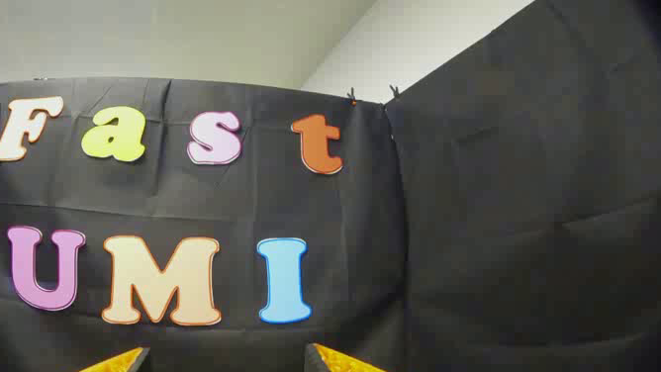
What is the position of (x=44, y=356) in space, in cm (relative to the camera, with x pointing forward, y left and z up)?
(55.9, 82.2, -58.0)

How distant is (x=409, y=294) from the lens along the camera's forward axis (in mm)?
1115

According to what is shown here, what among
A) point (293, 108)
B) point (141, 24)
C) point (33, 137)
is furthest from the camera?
point (141, 24)

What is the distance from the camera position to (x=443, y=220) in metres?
1.105

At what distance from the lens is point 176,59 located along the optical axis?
7.196 feet

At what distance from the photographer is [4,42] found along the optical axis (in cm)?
109.5

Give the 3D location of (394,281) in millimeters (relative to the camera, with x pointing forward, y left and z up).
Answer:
(1119, -245, -369)

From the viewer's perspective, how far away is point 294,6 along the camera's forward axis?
2087 mm

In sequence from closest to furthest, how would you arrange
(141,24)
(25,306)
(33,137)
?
(25,306), (33,137), (141,24)

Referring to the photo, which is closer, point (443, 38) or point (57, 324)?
point (57, 324)

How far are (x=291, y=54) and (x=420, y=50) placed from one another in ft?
3.971

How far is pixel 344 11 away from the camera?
2.247 meters

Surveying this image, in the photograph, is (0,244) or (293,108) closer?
(0,244)

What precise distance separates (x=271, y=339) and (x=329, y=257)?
34.9cm

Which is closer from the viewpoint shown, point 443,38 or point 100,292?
point 100,292

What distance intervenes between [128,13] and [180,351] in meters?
2.083

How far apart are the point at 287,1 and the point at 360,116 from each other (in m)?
1.374

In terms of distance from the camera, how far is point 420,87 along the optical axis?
1392 mm

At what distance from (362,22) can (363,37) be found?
18.7cm

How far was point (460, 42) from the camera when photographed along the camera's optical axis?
149.9 cm

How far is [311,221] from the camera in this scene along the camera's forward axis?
107.9cm

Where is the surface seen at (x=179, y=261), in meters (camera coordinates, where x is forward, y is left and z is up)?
(0.859, 0.436, -0.249)

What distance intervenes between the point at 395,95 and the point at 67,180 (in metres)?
1.422
